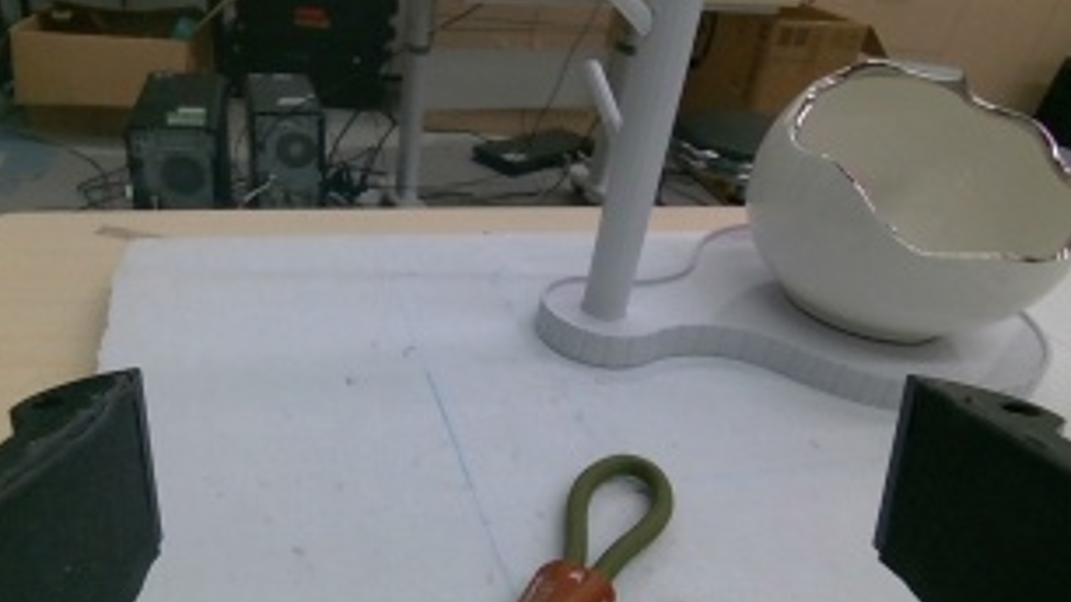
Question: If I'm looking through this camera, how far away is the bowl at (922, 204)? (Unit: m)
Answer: Roughly 0.383 m.

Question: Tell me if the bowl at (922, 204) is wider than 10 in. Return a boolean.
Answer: false

